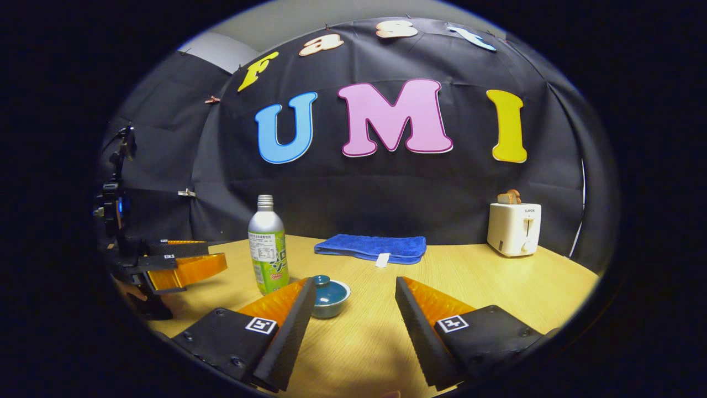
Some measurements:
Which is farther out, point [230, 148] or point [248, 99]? Point [230, 148].
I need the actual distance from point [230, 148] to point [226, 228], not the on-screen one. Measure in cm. Around 55.3 centimetres.
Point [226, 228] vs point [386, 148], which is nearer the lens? Point [386, 148].
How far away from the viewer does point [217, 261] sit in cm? Around 19.1 centimetres.
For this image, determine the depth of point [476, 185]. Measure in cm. Around 46.6 centimetres.
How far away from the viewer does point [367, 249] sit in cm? Around 52.5 centimetres.
